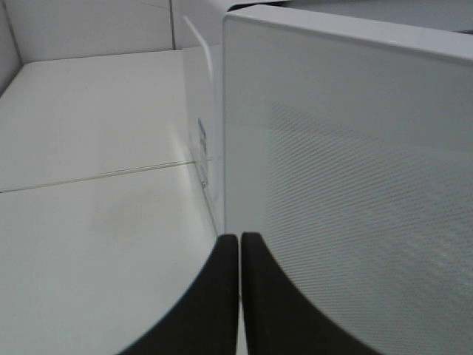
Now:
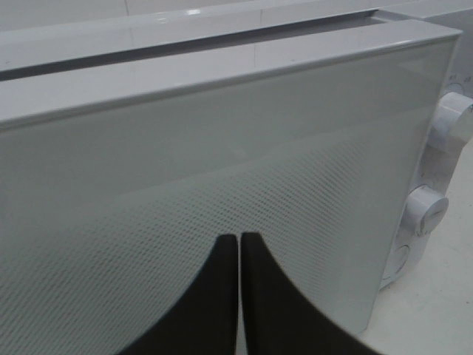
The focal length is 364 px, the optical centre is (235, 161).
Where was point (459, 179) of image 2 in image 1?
out of view
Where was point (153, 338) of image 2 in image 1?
on the gripper
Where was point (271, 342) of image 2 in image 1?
on the gripper
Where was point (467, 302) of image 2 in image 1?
out of view
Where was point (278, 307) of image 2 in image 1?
on the gripper
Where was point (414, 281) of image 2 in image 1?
out of view
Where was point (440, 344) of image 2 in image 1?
out of view
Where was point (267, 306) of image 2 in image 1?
on the gripper
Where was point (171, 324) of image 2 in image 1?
on the gripper
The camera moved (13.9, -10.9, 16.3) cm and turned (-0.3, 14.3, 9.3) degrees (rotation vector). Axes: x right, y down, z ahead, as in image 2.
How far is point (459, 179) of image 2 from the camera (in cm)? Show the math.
Match in image 1: out of view, so can't triangulate
Estimated depth: about 49.6 cm
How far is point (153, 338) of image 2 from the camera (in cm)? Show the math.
Match in image 1: it moves with the camera, so can't triangulate
Estimated depth: about 6.7 cm
